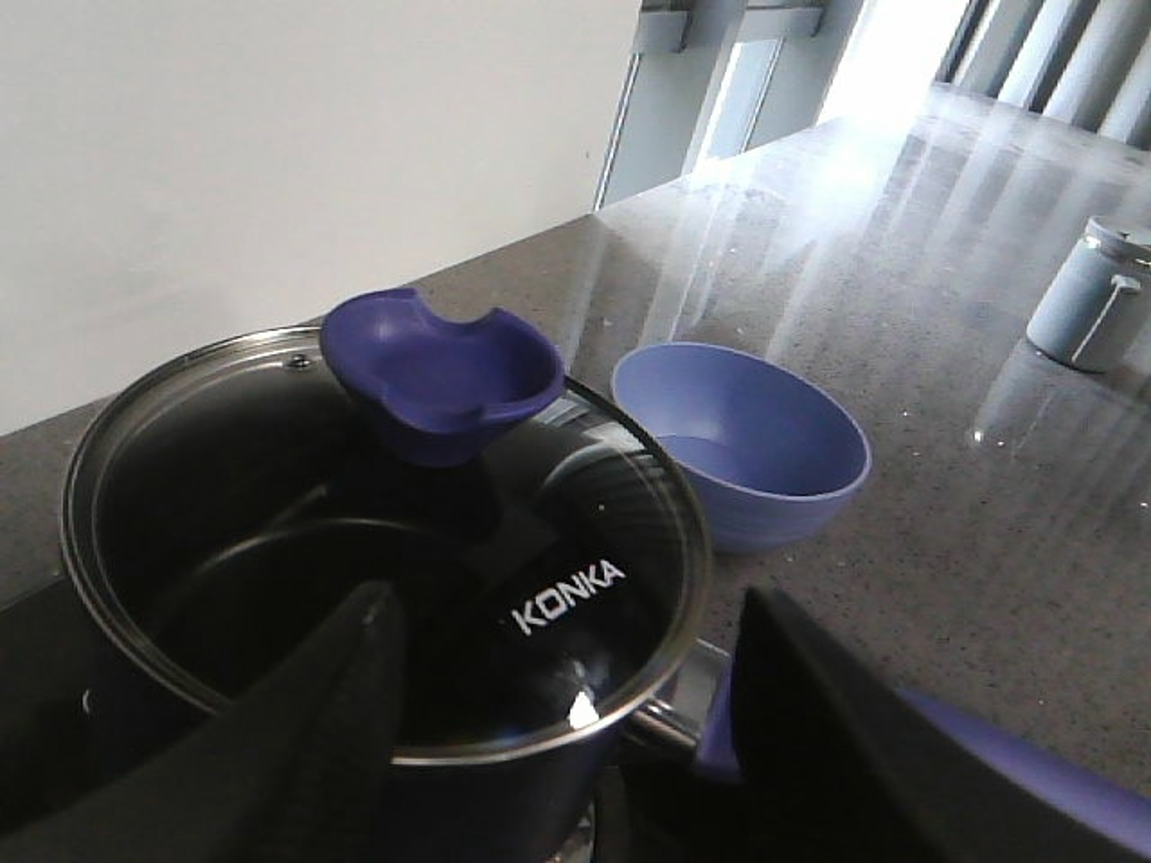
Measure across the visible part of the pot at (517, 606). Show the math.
Actual span ≈ 14.7 cm
Edge pixels: (61, 533), (678, 659)
Span in the image = sqrt((678 - 61)^2 + (659 - 533)^2) = 630 px
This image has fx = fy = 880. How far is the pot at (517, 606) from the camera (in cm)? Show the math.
Distance from the camera = focal length * actual span / span in the image = 880 * 14.7 / 630 = 20.5 cm
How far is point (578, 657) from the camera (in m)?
0.203
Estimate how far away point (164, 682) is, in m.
0.179
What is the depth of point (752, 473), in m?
0.545
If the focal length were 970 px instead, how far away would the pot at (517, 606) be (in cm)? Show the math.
Distance from the camera = focal length * actual span / span in the image = 970 * 14.7 / 630 = 22.6 cm
